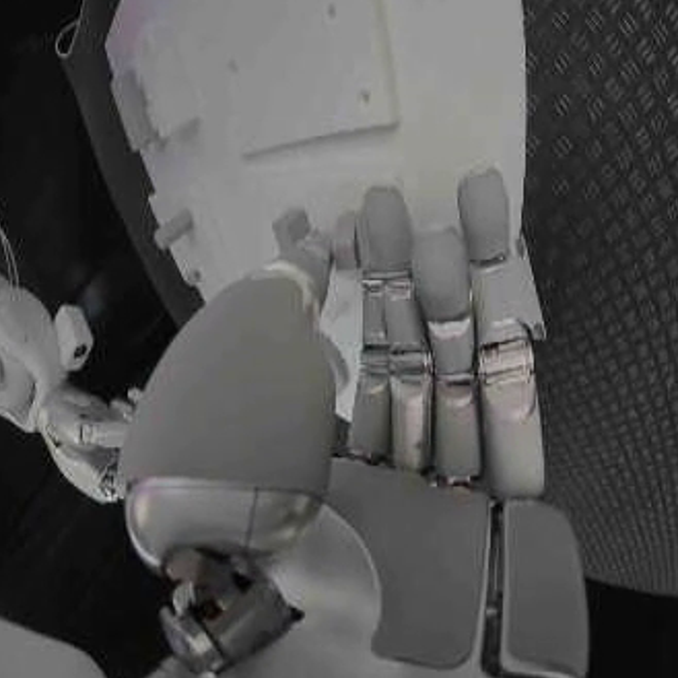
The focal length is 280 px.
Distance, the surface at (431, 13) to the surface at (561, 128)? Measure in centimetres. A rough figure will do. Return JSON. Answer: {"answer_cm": 6}
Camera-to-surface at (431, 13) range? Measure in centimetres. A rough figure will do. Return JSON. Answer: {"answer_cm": 7}
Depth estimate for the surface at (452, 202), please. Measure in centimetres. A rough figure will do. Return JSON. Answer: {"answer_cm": 11}
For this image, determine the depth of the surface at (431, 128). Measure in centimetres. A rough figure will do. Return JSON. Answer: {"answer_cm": 9}
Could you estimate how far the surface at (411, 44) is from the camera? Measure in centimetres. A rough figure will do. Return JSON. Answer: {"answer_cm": 8}
